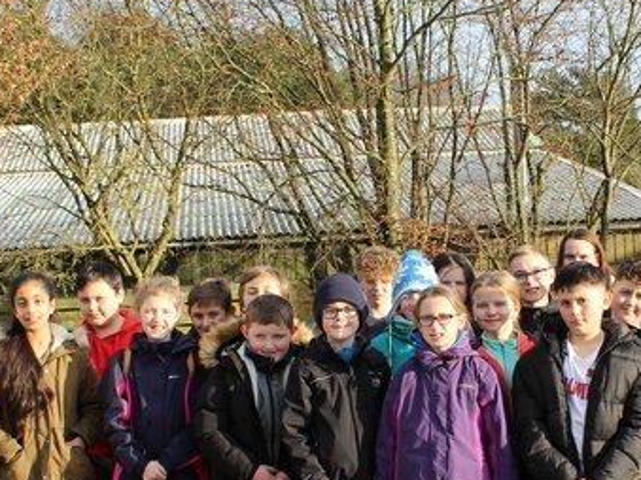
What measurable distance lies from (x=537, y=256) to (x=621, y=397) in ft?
5.37

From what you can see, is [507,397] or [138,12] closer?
[507,397]

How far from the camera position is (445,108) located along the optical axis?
16.2 metres

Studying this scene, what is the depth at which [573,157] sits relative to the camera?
19.3 m

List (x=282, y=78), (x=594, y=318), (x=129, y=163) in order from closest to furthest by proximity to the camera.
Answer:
1. (x=594, y=318)
2. (x=282, y=78)
3. (x=129, y=163)

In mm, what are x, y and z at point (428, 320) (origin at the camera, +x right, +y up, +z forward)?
(472, -351, 5229)

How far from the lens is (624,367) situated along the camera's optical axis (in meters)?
5.14

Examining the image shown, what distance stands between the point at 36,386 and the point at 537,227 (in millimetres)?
12507

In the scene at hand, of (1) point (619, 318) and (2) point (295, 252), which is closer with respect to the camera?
(1) point (619, 318)

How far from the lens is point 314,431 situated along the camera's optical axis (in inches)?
215

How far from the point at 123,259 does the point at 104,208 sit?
0.86 m

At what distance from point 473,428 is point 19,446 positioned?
2286 mm

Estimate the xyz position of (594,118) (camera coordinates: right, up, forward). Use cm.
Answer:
(419, 186, 1839)

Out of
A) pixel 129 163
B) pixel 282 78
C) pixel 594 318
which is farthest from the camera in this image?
pixel 129 163

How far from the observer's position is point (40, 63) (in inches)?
728

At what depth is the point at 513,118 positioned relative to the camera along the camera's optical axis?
642 inches

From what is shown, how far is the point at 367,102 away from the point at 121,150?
17.8ft

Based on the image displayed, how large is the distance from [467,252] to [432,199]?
863mm

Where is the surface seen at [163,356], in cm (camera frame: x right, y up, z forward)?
(-77, -57, 593)

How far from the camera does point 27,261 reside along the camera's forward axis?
23.4 m

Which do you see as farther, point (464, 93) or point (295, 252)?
point (295, 252)

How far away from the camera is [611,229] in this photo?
24.5 m

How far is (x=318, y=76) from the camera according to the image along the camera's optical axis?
51.4 feet
